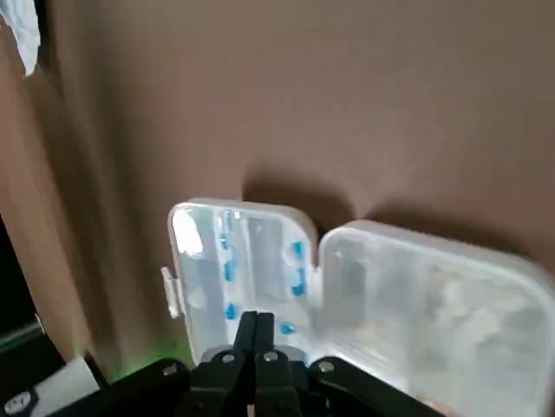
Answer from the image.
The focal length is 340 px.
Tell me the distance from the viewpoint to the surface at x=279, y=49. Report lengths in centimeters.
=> Measured from the camera, the surface at x=279, y=49 is 14 cm away.
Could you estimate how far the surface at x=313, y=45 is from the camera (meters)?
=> The surface at x=313, y=45 lies at roughly 0.13 m from the camera.
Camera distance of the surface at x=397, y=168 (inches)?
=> Seen from the camera, the surface at x=397, y=168 lies at a depth of 5 in.
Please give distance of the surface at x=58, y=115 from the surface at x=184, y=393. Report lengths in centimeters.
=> The Euclidean distance from the surface at x=58, y=115 to the surface at x=184, y=393 measures 37 cm.
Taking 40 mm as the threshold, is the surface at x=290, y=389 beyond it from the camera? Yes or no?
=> Yes
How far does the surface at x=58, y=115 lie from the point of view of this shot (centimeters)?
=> The distance between the lens and the surface at x=58, y=115 is 35 cm.
